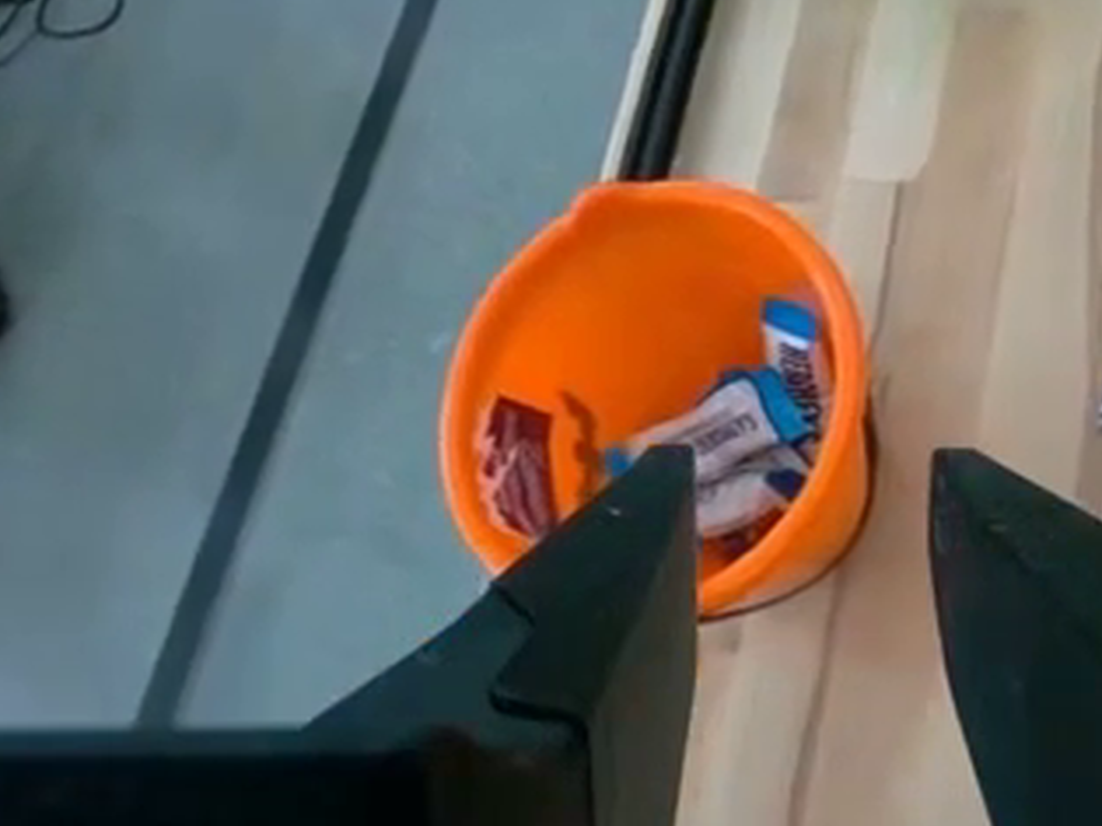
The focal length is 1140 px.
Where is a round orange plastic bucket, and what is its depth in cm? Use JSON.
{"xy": [613, 320], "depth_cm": 49.6}
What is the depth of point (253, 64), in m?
2.174
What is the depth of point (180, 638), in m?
1.735
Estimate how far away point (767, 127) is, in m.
0.601
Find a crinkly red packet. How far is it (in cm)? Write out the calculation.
Location: (512, 432)
Edges: (512, 400), (518, 533)
Size in the image = √((518 − 512)² + (533 − 400)²) = 133 px
Physical size ≈ 5.7 cm
Depth = focal length × physical size ÷ size in the image = 1140 × 5.7 ÷ 133 = 48.9 cm
